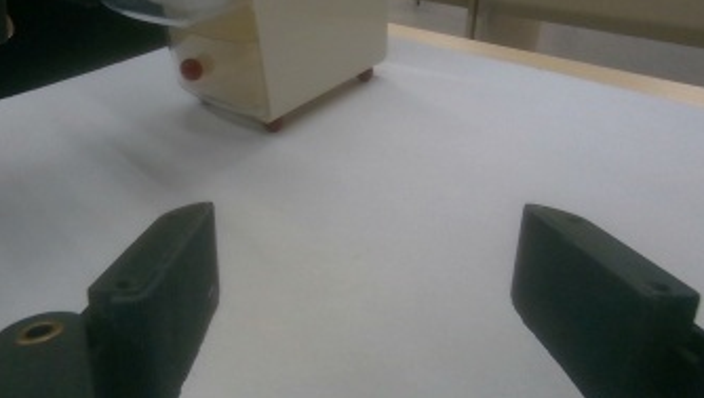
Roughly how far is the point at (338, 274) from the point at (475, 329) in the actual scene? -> Approximately 7.7 centimetres.
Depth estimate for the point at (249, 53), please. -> 33.8 centimetres, roughly.
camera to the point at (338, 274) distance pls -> Roughly 25.7 centimetres from the viewpoint.
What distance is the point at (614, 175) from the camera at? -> Approximately 32.5 centimetres.
